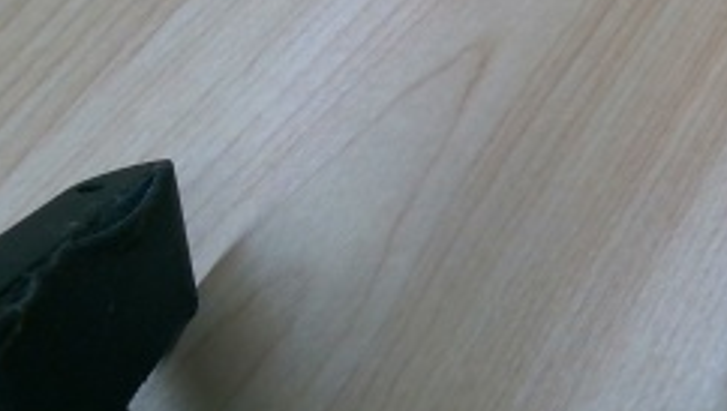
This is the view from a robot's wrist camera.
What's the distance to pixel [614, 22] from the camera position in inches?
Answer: around 4.3 inches
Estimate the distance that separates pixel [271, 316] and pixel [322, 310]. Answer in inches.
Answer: around 0.3 inches
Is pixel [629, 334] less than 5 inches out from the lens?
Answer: yes
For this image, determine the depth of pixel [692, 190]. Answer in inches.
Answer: around 3.8 inches
